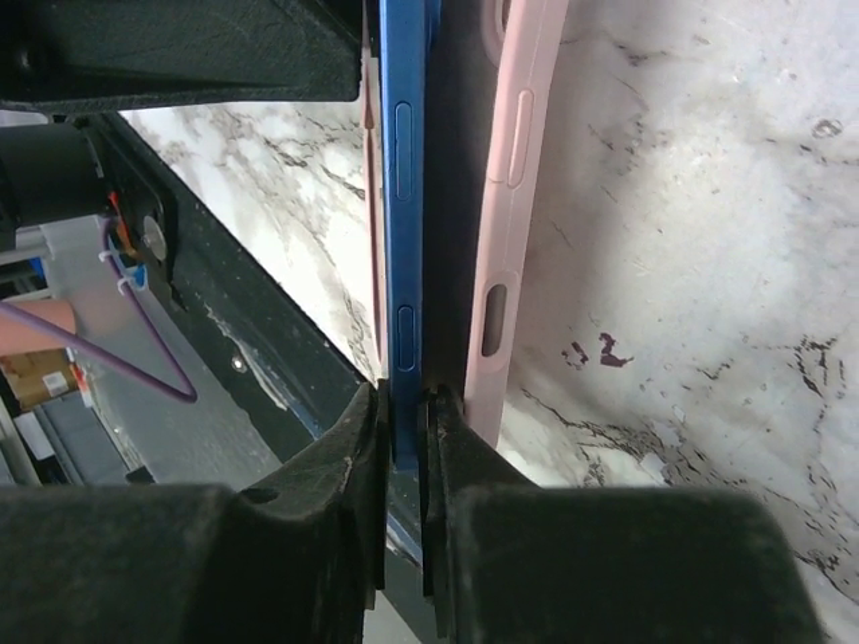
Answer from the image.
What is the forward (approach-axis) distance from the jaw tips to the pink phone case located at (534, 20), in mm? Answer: roughly 22 millimeters
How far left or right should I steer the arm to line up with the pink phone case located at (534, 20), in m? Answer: right by 0.024 meters
